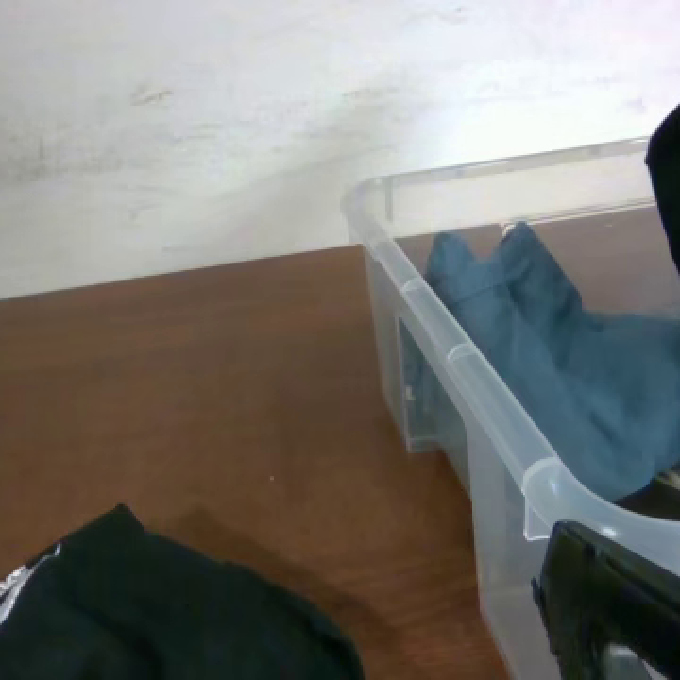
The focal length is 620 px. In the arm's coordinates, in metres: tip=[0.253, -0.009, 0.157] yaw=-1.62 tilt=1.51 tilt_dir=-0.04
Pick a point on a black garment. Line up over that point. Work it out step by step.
Black garment: pixel (133, 611)
Going straight down, the gripper lands: below the picture
Gap right in the picture ≈ -0.062 m
Gap up in the picture ≈ 0.088 m
Picture right, in the arm's axes = (cos(yaw), sin(yaw)) = (cos(-1.62), sin(-1.62)) = (-0.049, -0.999)
Picture up, in the arm's axes = (-sin(yaw), cos(yaw)) = (0.999, -0.049)
Move = gap right * picture right + gap up * picture up = -0.062 * (-0.049, -0.999) + 0.088 * (0.999, -0.049) = (0.091, 0.058) m
Target = tip + move = (0.253, -0.009) + (0.091, 0.058) = (0.344, 0.049) m
Distance to move = sqrt(0.091^2 + 0.058^2) = 0.108 m
Already lined up (within 0.02 m)? 0.108 >= 0.02, so no
